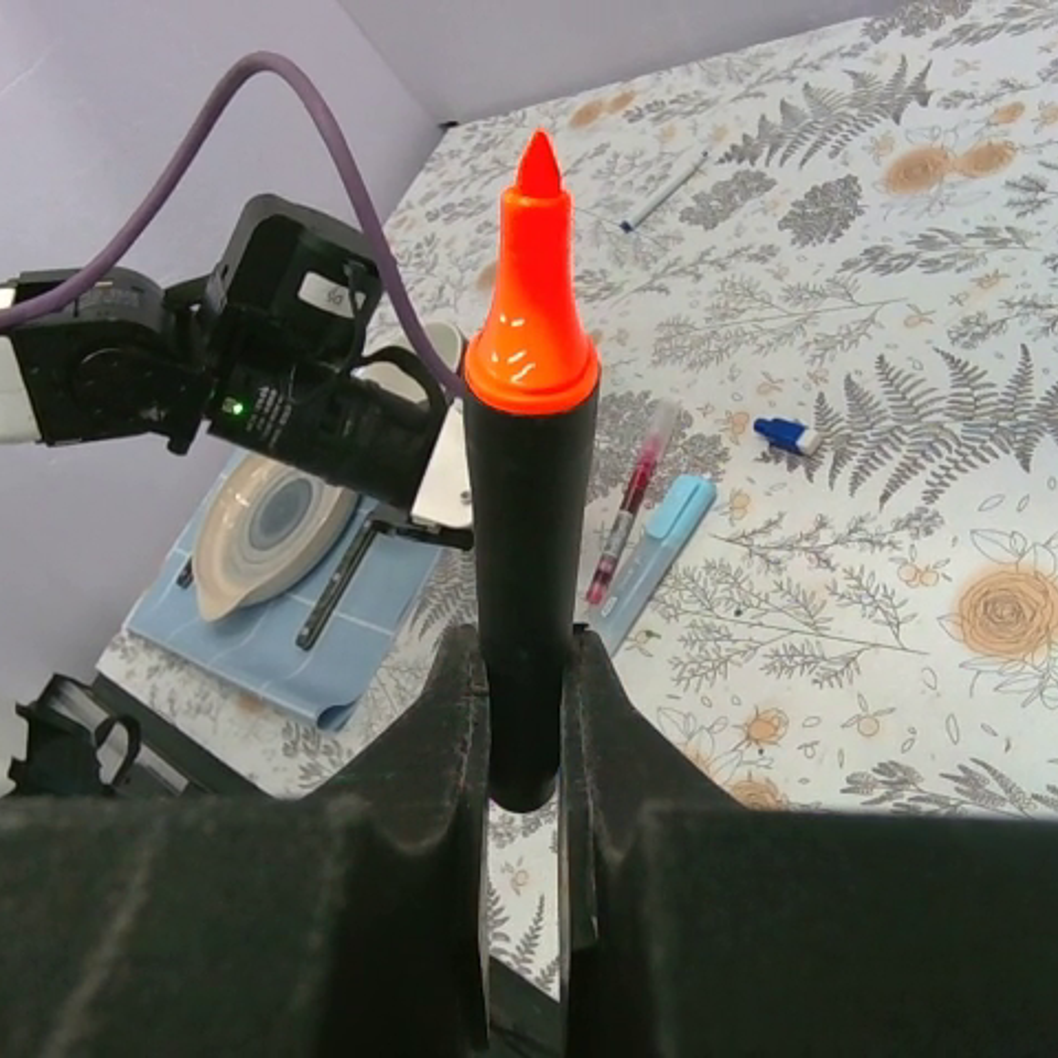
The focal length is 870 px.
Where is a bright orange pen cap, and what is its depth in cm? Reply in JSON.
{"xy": [532, 362], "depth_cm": 9.6}
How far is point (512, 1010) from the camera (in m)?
0.406
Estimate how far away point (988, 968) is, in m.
0.031
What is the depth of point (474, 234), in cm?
82.5
